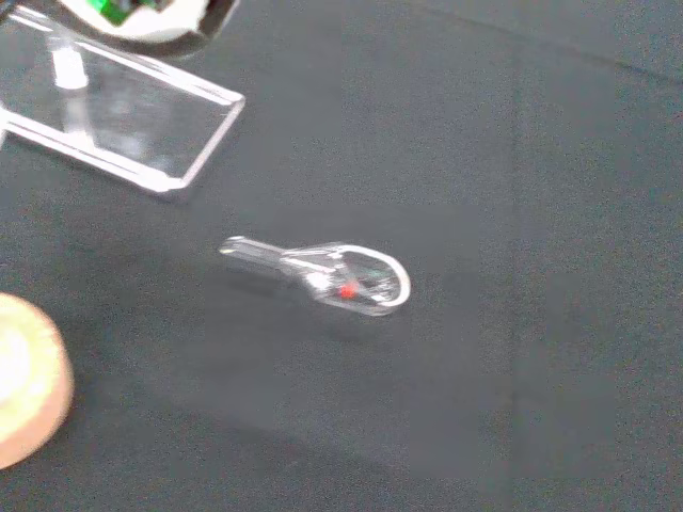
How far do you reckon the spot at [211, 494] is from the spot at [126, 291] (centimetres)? approx. 11.9 centimeters
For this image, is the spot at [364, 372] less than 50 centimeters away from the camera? yes
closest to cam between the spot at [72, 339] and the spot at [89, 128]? the spot at [72, 339]
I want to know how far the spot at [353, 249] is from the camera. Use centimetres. approx. 37.6 centimeters
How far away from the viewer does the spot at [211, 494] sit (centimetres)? approx. 30.4 centimeters
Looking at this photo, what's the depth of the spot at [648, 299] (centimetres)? approx. 43.1 centimeters
